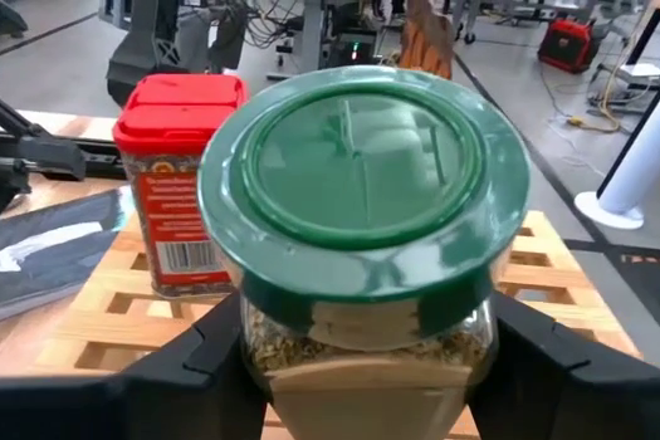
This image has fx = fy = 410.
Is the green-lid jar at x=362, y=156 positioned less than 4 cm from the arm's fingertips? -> no
